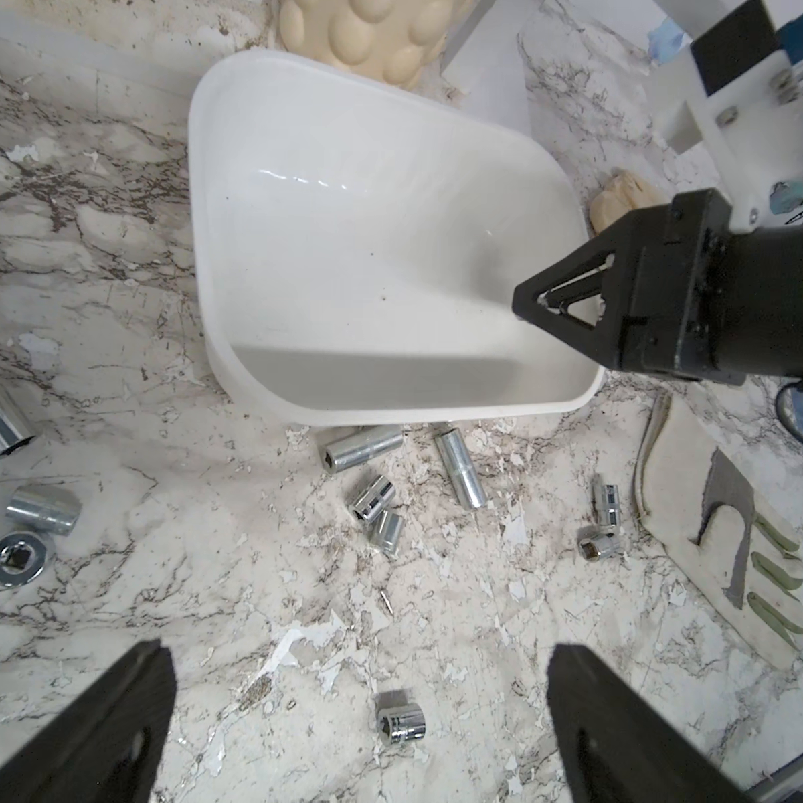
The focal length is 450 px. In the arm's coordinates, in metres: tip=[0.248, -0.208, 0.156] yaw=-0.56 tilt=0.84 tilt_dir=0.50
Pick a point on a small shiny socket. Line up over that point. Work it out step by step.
Small shiny socket: pixel (42, 508)
Where the gripper would land: (216, 588)
Gap right in the picture ≈ -0.075 m
Gap up in the picture ≈ 0.035 m
Picture right, in the arm's axes = (cos(yaw), sin(yaw)) = (cos(-0.56), sin(-0.56)) = (0.847, -0.531)
Picture up, in the arm's axes = (-sin(yaw), cos(yaw)) = (0.531, 0.847)
Move = gap right × picture right + gap up × picture up = -0.075 × (0.847, -0.531) + 0.035 × (0.531, 0.847) = (-0.045, 0.069) m
Goal = tip + move = (0.248, -0.208) + (-0.045, 0.069) = (0.203, -0.139) m
Length of the move = √((-0.045)² + 0.069²) = 0.082 m
Already lined up (within 0.02 m)? 0.082 ≥ 0.02, so no
